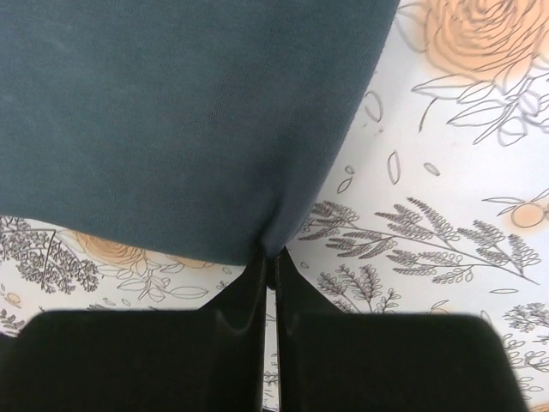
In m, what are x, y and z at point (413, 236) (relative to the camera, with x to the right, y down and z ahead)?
(0.057, 0.011, 0.138)

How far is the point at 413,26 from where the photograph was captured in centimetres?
10.2

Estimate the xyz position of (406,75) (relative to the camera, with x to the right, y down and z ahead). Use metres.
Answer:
(0.043, -0.044, 0.109)

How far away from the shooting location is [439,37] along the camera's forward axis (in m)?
0.102

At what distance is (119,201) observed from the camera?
14.1 cm

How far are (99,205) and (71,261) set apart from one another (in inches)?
1.98

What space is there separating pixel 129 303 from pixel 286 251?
0.329 ft

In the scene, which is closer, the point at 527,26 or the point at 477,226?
the point at 527,26

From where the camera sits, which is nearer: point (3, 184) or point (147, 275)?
point (3, 184)

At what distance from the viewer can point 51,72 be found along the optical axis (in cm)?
11.6

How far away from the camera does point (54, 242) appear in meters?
0.167

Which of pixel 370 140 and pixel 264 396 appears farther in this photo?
pixel 370 140

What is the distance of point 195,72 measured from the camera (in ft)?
0.364

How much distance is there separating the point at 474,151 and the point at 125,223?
14.1cm

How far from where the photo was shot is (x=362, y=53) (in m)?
0.100

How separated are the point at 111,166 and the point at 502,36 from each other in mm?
142

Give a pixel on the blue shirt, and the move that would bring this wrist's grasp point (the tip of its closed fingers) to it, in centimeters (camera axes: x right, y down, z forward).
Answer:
(188, 111), offset (-2.9, -5.4, -3.1)

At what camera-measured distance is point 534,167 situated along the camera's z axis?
0.118 metres
